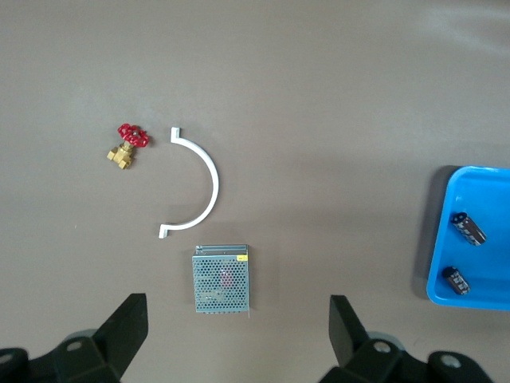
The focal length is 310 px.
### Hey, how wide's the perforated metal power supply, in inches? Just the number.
3.8

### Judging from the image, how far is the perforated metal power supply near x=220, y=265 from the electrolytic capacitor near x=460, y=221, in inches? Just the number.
17.4

